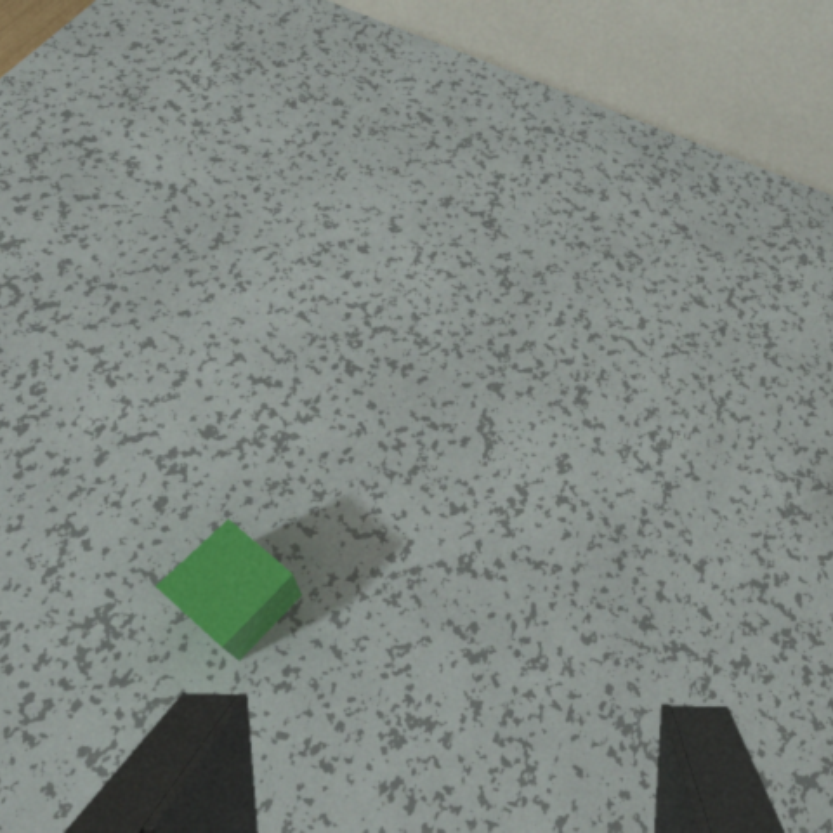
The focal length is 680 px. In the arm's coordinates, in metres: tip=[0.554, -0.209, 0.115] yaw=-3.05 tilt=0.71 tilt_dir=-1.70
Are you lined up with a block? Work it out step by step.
Block: pixel (231, 589)
Going straight down, the gripper lands at: (410, 775)
Offset right in the picture ≈ -0.065 m
Offset up in the picture ≈ 0.052 m
Picture right, in the arm's axes = (cos(yaw), sin(yaw)) = (cos(-3.05), sin(-3.05)) = (-0.996, -0.091)
Picture up, in the arm's axes = (-sin(yaw), cos(yaw)) = (0.091, -0.996)
Move = offset right · picture right + offset up · picture up = -0.065 · (-0.996, -0.091) + 0.052 · (0.091, -0.996) = (0.069, -0.046) m
New position = tip + move = (0.554, -0.209) + (0.069, -0.046) = (0.623, -0.255) m
Distance to move = √(0.069² + (-0.046)²) = 0.083 m
Lined up (within 0.02 m)? 0.083 ≥ 0.02, so no
